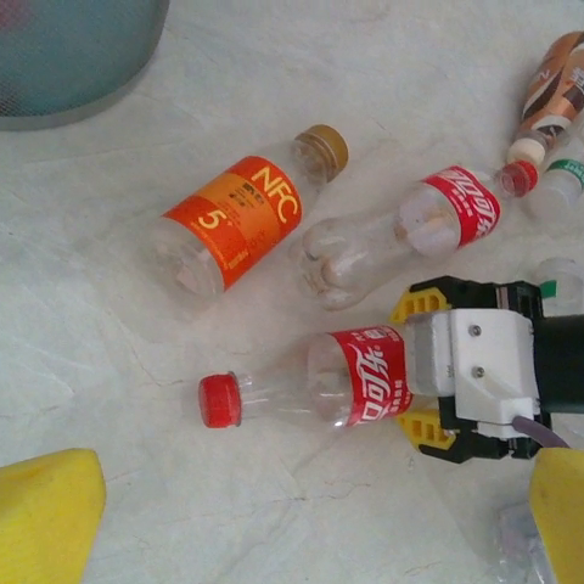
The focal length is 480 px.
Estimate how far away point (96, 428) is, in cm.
27.6
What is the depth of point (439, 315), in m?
0.235
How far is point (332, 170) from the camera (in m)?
0.347
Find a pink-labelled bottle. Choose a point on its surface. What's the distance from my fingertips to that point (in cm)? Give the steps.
Where the fingertips would meet: at (317, 474), depth ≈ 9.3 cm
Pink-labelled bottle: at (346, 256), depth ≈ 31.3 cm
Ahead = object depth - fingertip depth = 31.3 - 9.3 = 22.0 cm
Right of the fingertips ≈ 2.1 cm
Down from the fingertips ≈ -6.0 cm
Straight-line distance = √(ahead² + right² + down²) = √(22.0² + 2.1² + (-6.0)²) = 22.9 cm
